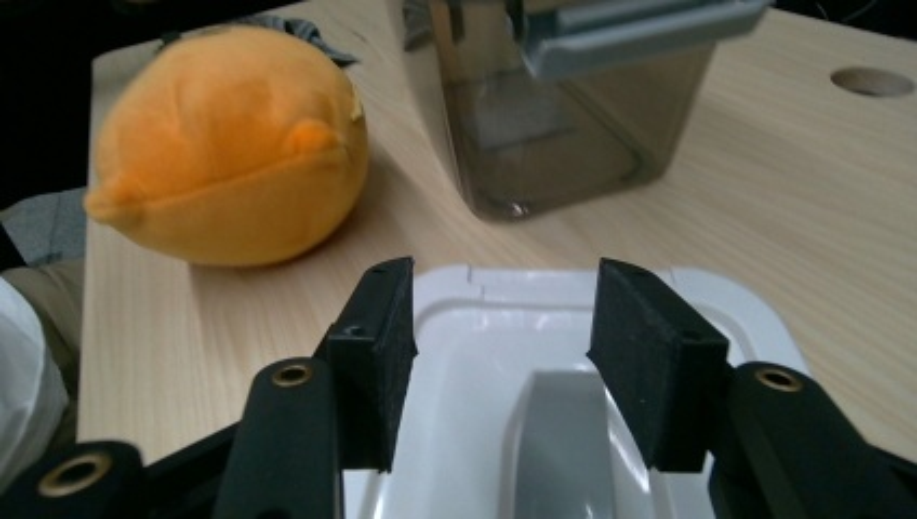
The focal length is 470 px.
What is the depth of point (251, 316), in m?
0.232
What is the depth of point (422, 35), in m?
0.214
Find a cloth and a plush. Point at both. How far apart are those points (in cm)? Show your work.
Cloth: at (40, 290), depth ≈ 37.3 cm
Plush: at (230, 158), depth ≈ 19.5 cm
Gap across the image ≈ 24.9 cm
Depth gap = 37.3 − 19.5 = 17.8 cm
Straight-line distance = √(gap across the image² + depth gap²) = √(24.9² + 17.8²) = 30.6 cm
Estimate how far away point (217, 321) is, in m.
0.232
